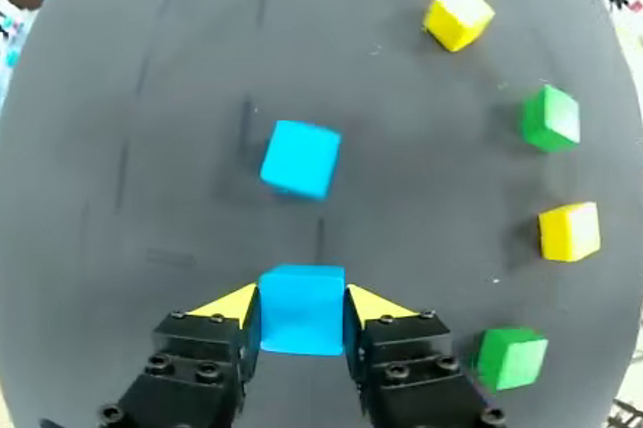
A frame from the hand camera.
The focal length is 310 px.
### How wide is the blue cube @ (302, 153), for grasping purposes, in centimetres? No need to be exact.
3

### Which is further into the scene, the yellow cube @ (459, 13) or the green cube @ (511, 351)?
yellow cube

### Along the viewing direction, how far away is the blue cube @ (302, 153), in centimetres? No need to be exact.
14

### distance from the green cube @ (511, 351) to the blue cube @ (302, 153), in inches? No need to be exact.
6

